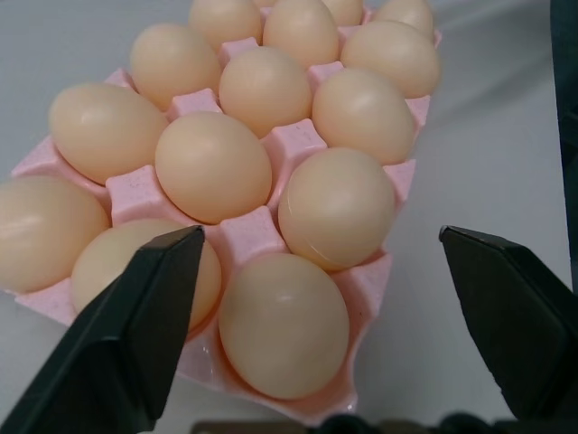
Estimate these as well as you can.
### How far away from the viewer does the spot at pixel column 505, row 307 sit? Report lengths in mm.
about 73 mm

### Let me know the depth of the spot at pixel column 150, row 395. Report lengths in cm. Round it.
about 7 cm

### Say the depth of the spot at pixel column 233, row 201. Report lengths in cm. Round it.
about 12 cm

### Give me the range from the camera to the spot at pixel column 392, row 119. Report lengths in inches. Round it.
about 5 in

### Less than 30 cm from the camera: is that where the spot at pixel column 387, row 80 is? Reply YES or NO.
YES

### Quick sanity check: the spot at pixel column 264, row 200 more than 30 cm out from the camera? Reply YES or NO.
NO

